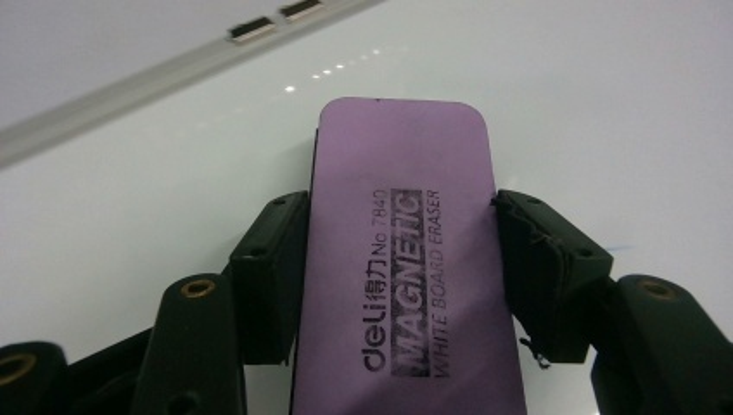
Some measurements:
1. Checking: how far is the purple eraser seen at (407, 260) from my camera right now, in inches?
I'd say 3.3 in.
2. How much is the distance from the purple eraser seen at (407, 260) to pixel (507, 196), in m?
Looks like 0.029 m.
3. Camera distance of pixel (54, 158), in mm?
I'd estimate 136 mm.
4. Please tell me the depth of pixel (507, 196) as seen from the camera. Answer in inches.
Estimated at 3.5 in.
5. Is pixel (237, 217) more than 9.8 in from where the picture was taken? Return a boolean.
false
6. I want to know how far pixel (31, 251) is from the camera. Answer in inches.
Depth: 4.7 in.
